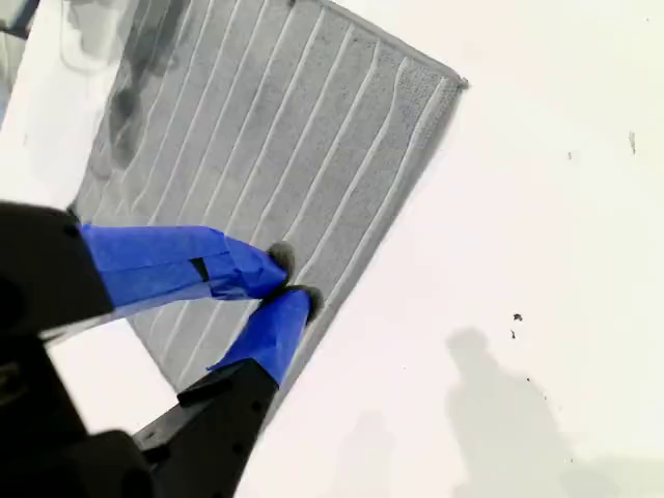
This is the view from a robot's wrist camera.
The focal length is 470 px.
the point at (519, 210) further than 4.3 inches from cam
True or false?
true
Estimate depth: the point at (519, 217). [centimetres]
21.4 centimetres
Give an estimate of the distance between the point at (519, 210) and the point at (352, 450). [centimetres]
16.0 centimetres
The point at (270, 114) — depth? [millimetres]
310 millimetres
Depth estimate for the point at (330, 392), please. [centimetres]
27.8 centimetres
